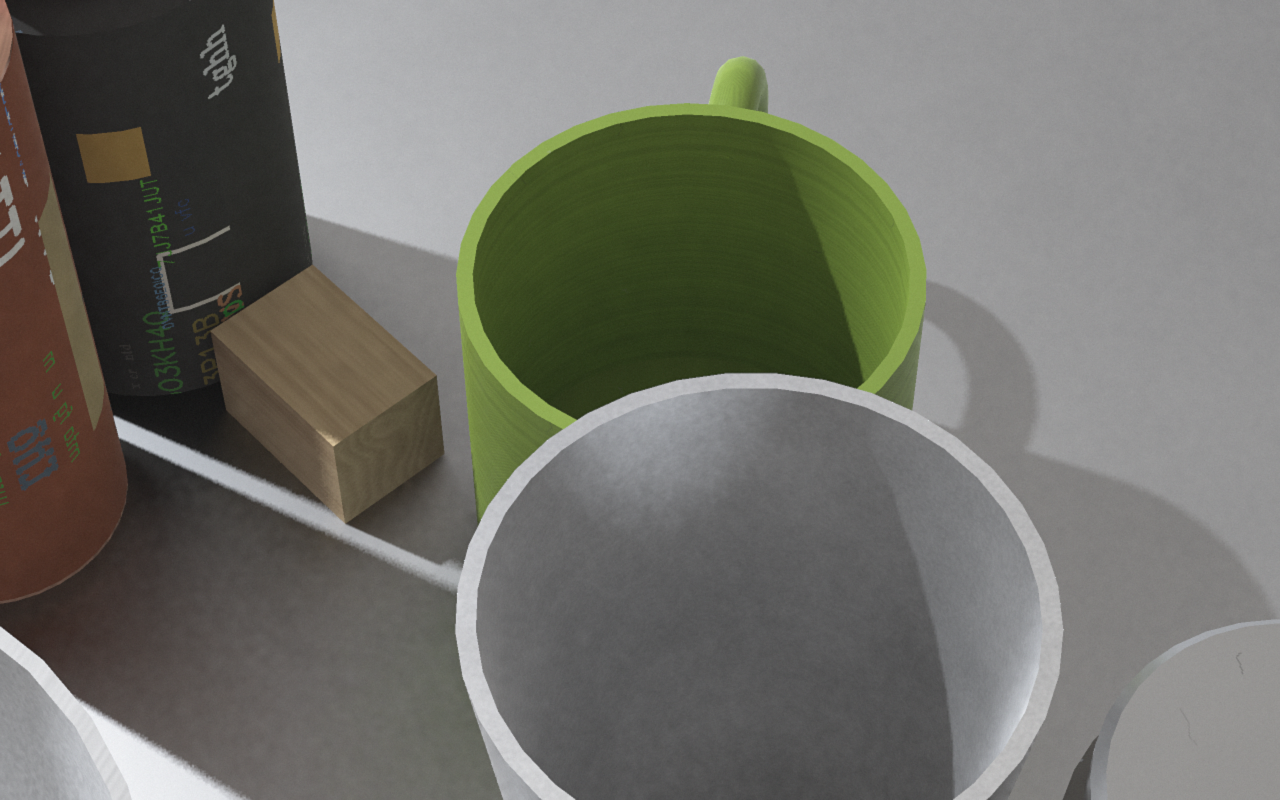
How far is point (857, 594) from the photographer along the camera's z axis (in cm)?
44.9

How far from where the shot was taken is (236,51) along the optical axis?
50.4cm

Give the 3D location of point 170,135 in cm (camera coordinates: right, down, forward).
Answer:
(-8.8, -5.0, 50.5)

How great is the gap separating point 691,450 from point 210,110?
133 millimetres

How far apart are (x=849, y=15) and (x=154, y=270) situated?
19.3 centimetres

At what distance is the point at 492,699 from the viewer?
38.7 centimetres

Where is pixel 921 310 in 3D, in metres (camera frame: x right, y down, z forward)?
(0.050, -0.016, 0.481)

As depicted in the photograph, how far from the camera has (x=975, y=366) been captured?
572 millimetres

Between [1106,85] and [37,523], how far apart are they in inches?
10.48

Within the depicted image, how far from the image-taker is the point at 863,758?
1.560 feet

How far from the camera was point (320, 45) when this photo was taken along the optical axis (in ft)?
2.077

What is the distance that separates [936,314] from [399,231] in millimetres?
120

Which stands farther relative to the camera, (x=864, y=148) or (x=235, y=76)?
(x=864, y=148)

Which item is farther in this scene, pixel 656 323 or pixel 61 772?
pixel 656 323

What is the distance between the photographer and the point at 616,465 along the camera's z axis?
426mm

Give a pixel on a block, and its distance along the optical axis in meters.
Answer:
[329, 392], 0.535 meters

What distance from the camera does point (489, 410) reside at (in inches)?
19.03

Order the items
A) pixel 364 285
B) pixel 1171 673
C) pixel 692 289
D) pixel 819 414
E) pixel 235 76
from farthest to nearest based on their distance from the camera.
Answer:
pixel 364 285
pixel 692 289
pixel 235 76
pixel 819 414
pixel 1171 673
